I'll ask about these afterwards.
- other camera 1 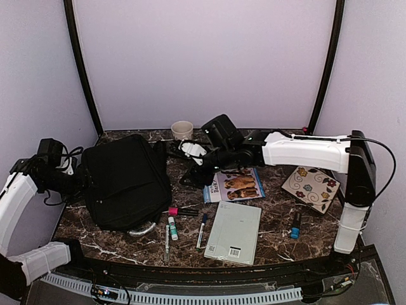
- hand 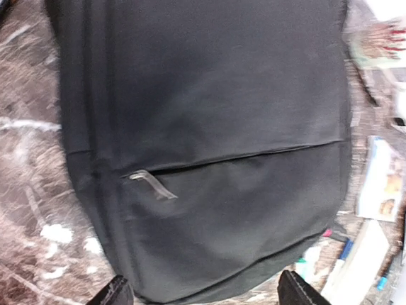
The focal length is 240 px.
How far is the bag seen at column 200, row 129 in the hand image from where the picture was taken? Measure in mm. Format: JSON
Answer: {"result_mm": 182}
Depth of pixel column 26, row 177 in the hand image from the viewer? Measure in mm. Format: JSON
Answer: {"result_mm": 174}
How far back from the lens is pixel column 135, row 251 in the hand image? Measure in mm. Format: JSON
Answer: {"result_mm": 161}
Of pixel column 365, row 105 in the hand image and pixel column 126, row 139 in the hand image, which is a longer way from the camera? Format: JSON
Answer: {"result": "pixel column 365, row 105 in the hand image"}
